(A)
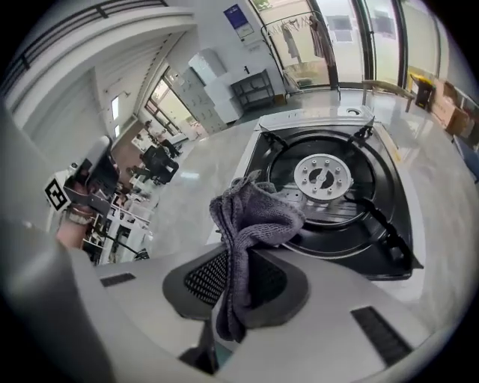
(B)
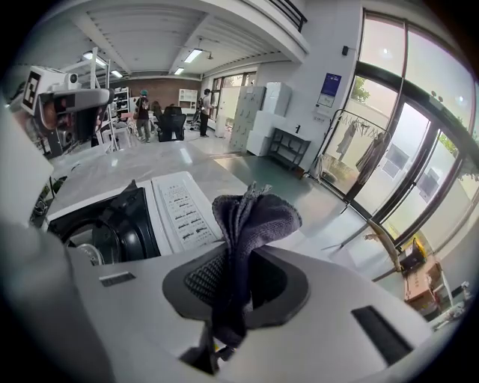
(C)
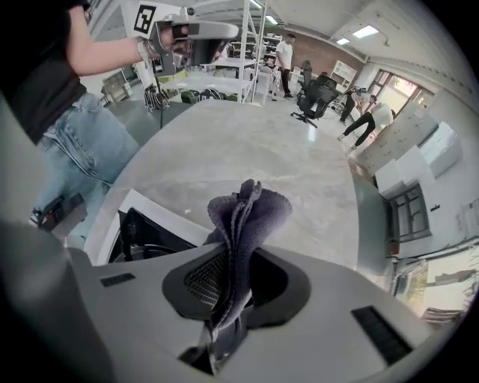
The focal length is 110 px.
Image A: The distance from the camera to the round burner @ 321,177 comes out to 0.12 meters.
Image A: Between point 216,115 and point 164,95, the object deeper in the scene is point 164,95.
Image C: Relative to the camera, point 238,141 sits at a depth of 0.30 meters.
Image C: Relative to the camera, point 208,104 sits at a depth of 0.39 meters.
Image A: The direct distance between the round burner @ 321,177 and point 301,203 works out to 0.04 meters.
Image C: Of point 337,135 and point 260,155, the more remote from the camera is point 337,135.
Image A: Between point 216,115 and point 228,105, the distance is 0.54 meters.
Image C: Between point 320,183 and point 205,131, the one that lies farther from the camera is point 205,131.
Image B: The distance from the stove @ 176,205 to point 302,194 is 1.91 meters.
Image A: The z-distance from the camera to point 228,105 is 2.06 meters.
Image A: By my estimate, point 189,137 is 3.75 meters from the camera.
